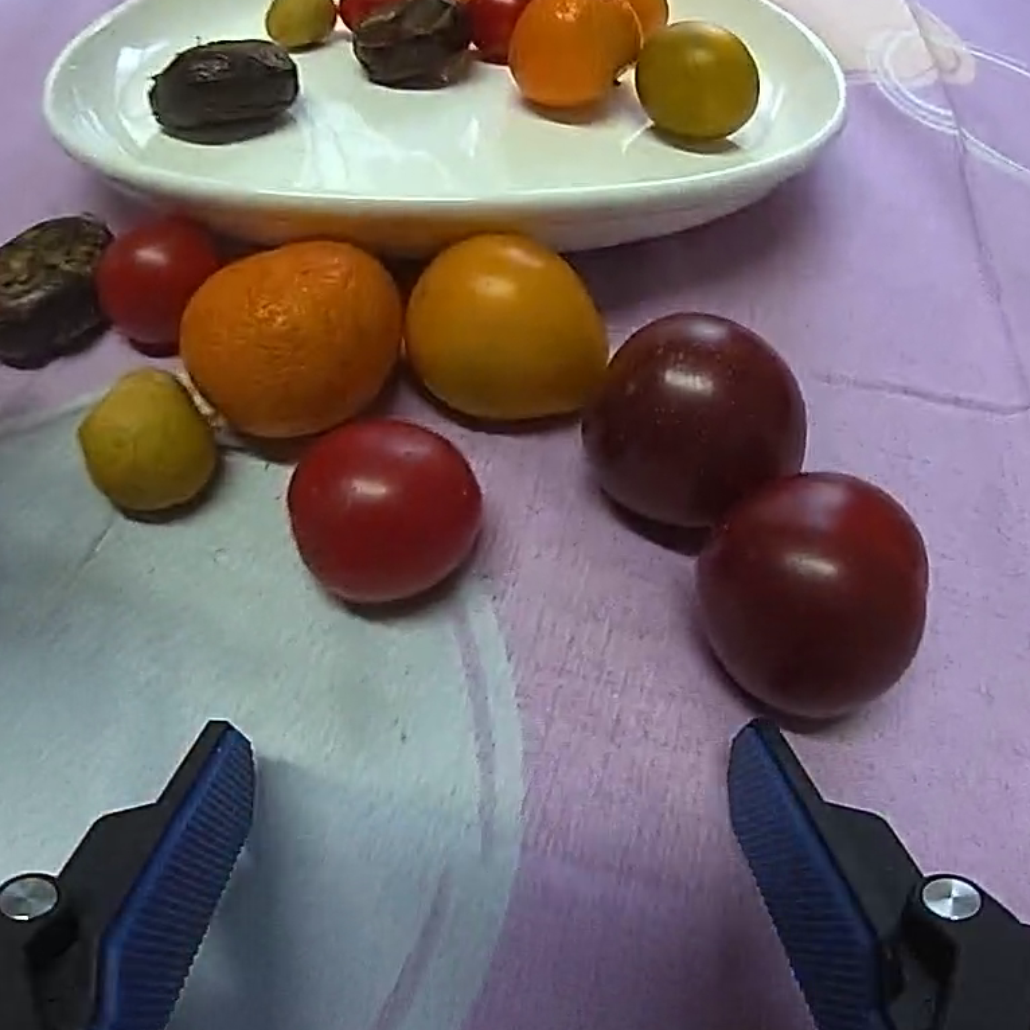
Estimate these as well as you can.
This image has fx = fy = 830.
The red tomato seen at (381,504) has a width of 3.1 centimeters.
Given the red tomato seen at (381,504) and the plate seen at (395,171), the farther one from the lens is the plate.
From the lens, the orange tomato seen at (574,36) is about 21.3 centimeters away.
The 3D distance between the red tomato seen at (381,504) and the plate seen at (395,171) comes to 12.9 centimeters.
